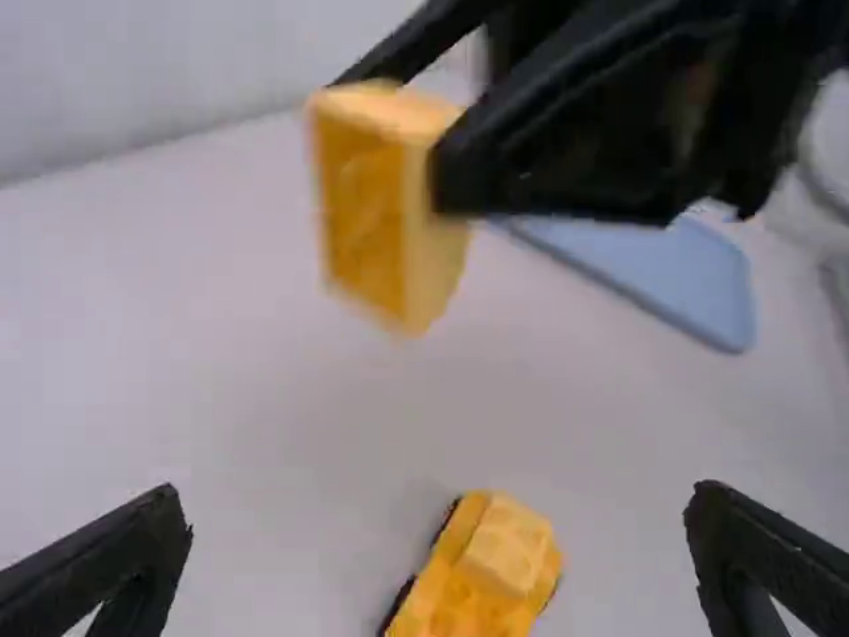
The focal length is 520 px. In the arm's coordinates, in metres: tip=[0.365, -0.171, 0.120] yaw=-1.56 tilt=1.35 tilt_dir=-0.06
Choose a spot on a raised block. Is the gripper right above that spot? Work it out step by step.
Raised block: at (511, 544)
Spot straight below the gripper: below the image
Gap right in the image ≈ 0.069 m
Gap up in the image ≈ 0.064 m
Image right, in the arm's axes = (cos(yaw), sin(yaw)) = (cos(-1.56), sin(-1.56)) = (0.011, -1.000)
Image up, in the arm's axes = (-sin(yaw), cos(yaw)) = (1.000, 0.011)
Move = gap right × image right + gap up × image up = 0.069 × (0.011, -1.000) + 0.064 × (1.000, 0.011) = (0.065, -0.068) m
Target = tip + move = (0.365, -0.171) + (0.065, -0.068) = (0.430, -0.239) m
Distance to move = √(0.065² + (-0.068)²) = 0.094 m
Lined up (within 0.02 m)? 0.094 ≥ 0.02, so no
